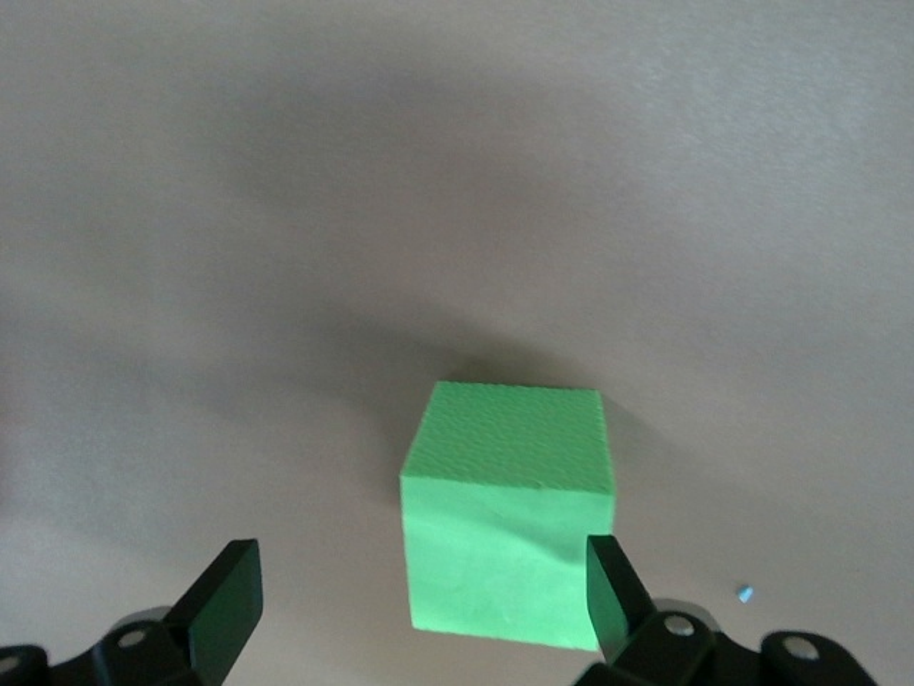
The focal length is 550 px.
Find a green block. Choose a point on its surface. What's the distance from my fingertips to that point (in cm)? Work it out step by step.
Where the fingertips would meet: at (424, 546), depth ~ 16.4 cm
Green block: at (506, 479), depth ~ 15.4 cm
Forward = object depth - fingertip depth = 15.4 - 16.4 = -1.0 cm
Right of the fingertips ~ 2.4 cm
Down from the fingertips ~ -2.2 cm
Distance = sqrt(forward**2 + right**2 + down**2) = sqrt((-1.0)**2 + 2.4**2 + (-2.2)**2) = 3.4 cm
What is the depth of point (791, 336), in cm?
18.1
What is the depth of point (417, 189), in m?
0.180
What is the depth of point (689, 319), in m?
0.184
